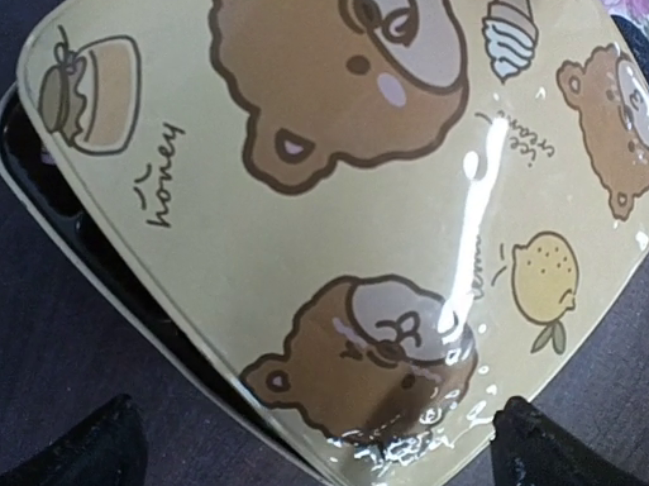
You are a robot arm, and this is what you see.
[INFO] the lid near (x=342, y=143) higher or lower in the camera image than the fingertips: higher
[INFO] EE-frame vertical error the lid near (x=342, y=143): 58 millimeters up
